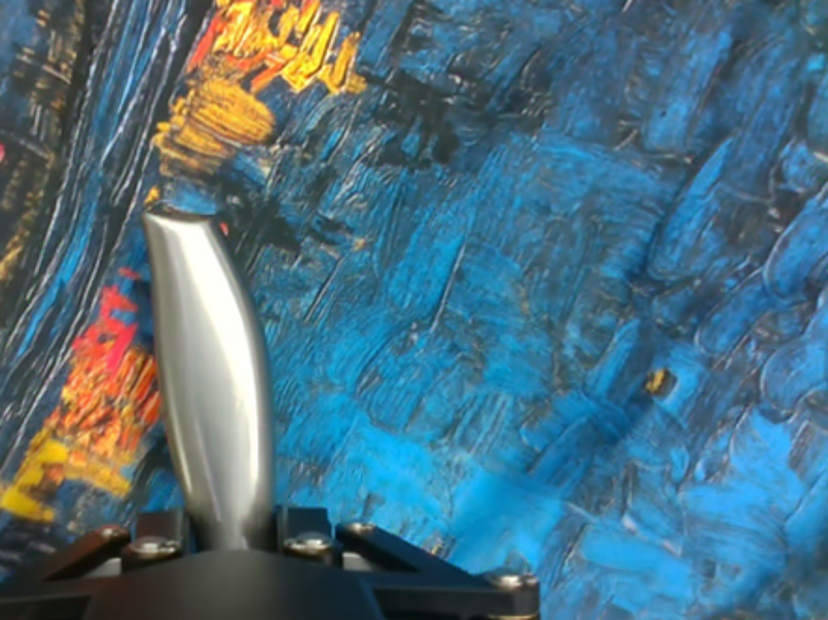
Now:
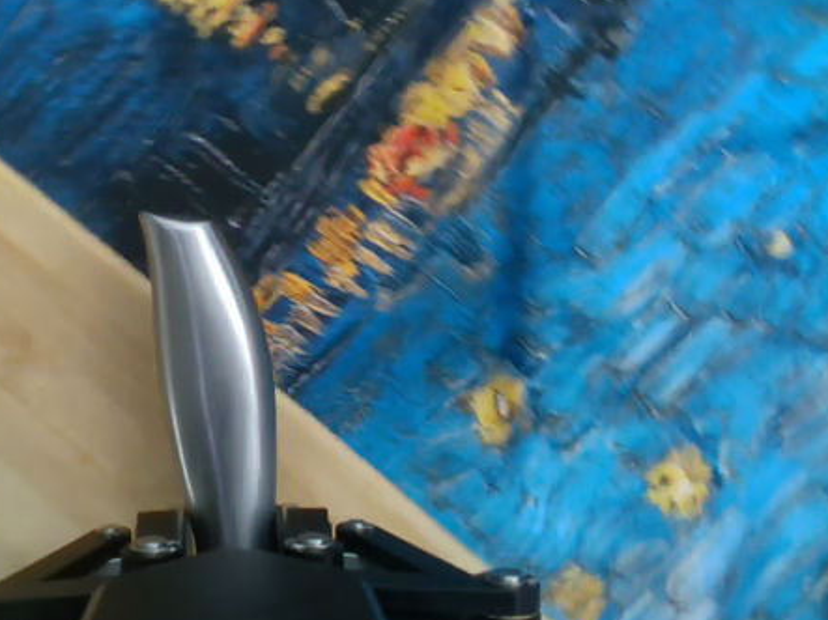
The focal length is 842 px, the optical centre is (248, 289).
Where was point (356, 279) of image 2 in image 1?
out of view
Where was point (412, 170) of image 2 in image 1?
out of view
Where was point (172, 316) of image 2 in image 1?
moved
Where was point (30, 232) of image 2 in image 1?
out of view
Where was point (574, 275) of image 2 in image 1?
out of view
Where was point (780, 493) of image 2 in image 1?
out of view
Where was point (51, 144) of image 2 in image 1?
out of view
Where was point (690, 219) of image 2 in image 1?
out of view
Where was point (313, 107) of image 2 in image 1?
out of view
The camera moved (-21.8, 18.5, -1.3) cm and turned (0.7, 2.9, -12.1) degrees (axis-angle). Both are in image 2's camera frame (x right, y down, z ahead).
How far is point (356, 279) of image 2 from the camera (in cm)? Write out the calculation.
In image 1: out of view, so can't triangulate
Estimated depth ≈ 29.7 cm
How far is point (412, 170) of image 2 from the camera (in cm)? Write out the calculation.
In image 1: out of view, so can't triangulate
Estimated depth ≈ 29.4 cm
